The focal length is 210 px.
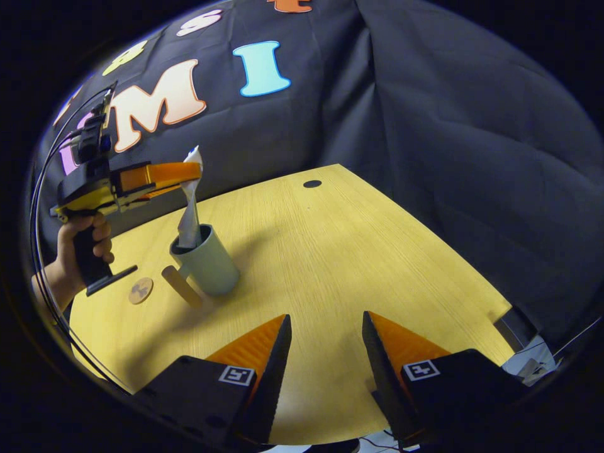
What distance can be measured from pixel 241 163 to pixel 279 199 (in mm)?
247

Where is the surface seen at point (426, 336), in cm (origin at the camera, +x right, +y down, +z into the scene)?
(13.7, 14.2, 16.2)

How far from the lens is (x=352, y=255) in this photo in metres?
0.311

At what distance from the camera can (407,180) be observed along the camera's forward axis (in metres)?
0.678

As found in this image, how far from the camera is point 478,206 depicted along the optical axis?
415 millimetres

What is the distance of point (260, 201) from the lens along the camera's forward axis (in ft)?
1.797

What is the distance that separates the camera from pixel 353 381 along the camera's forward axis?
14.4 centimetres

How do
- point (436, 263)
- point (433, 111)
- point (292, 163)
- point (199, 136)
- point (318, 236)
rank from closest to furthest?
point (436, 263)
point (318, 236)
point (433, 111)
point (199, 136)
point (292, 163)

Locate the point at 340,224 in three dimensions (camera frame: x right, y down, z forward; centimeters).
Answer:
(7.5, -0.5, 39.1)

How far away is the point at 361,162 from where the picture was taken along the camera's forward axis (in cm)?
74.6

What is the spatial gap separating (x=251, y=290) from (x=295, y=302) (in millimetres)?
73

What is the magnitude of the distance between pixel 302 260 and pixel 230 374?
0.864 feet

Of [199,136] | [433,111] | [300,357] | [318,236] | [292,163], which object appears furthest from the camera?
[292,163]

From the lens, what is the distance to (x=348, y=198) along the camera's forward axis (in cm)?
47.2

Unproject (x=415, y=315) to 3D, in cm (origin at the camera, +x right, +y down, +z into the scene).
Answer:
(13.5, 12.3, 19.3)

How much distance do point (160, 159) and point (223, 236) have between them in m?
0.439

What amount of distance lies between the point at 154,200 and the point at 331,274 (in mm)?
704

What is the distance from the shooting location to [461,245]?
1.713ft

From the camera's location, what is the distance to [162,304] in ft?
0.903

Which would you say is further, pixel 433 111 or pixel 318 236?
pixel 433 111

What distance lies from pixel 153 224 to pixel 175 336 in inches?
21.15

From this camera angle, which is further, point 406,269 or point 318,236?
point 318,236

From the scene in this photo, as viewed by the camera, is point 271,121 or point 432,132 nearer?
point 432,132
